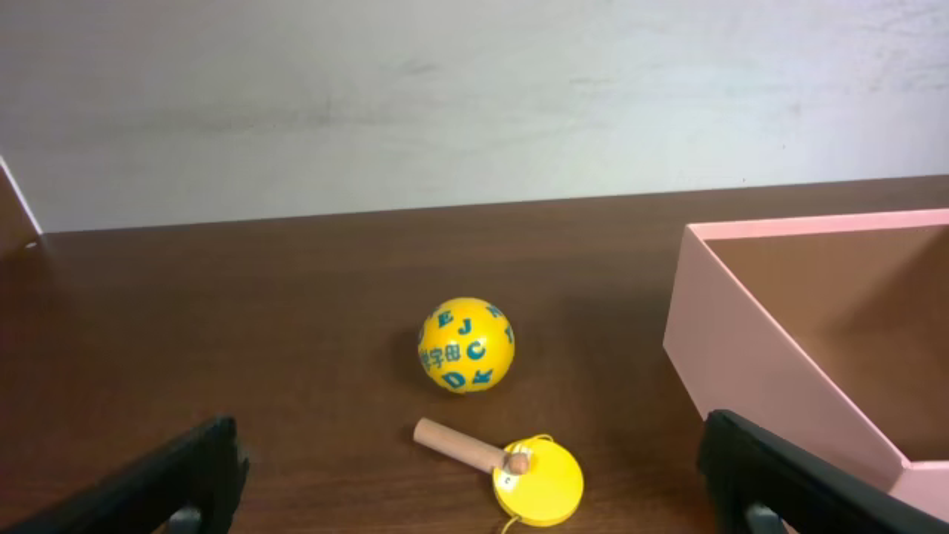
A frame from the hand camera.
how wide the yellow lettered ball located at (466, 335) is, in centimetres?
Answer:
~6.5cm
Is the yellow lettered ball located at (466, 335) or the disc located at (539, 496) the nearer one?
Answer:
the disc
What's the depth to the wooden handle located at (436, 436), in centimetres?
Answer:
~28.7cm
